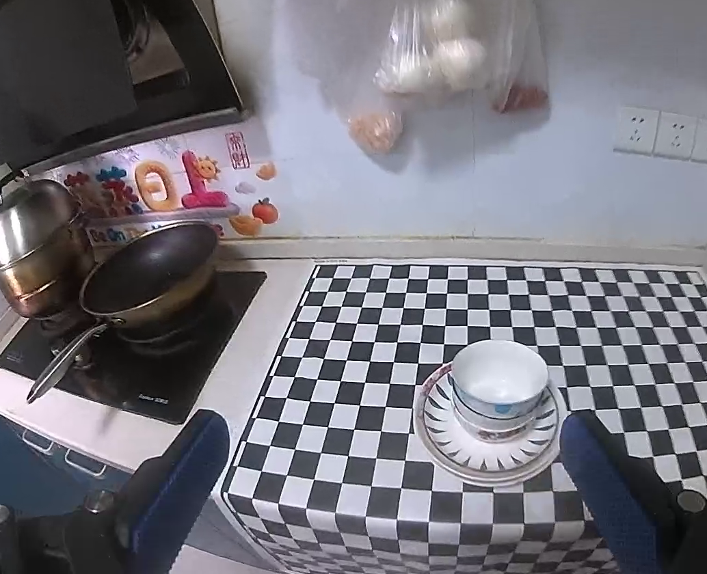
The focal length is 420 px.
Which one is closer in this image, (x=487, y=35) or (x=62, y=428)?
(x=487, y=35)

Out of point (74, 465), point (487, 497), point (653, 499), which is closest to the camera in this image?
point (653, 499)

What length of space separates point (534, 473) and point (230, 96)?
0.69 m

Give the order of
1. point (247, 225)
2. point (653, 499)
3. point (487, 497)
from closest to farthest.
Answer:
point (653, 499) → point (487, 497) → point (247, 225)

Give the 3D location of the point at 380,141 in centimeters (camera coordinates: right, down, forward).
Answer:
(4.2, -23.9, 66.5)

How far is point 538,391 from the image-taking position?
40.0 centimetres

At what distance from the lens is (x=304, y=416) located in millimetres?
567

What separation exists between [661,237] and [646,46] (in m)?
0.38

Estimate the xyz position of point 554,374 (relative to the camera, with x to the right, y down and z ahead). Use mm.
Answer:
(288, 128, 550)

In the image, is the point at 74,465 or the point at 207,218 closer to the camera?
the point at 74,465

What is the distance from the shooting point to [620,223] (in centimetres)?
67.9

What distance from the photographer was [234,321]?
2.485 ft

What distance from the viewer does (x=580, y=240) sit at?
728mm

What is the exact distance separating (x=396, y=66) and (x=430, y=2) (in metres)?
0.11

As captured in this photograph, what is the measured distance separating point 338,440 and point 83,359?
0.55 metres

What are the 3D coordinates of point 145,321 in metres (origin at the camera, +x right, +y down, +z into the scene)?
(-0.343, 0.055, 0.630)

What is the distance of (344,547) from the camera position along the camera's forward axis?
1.579 ft

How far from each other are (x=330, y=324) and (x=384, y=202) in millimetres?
252

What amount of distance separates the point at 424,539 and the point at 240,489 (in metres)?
0.24

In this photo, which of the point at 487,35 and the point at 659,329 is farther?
the point at 659,329

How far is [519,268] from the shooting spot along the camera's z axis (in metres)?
0.75

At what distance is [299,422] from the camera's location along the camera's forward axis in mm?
560

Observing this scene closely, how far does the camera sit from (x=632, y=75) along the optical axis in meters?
0.50
